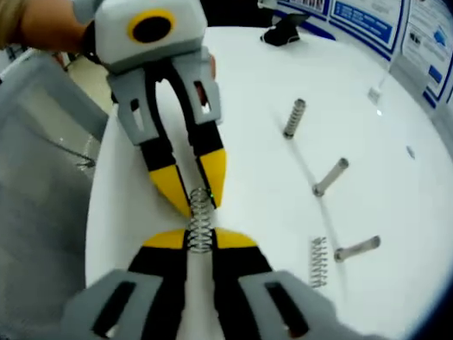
i wonder if the spring at [200, 228] is wider than 2.6 centimetres
(yes/no) No
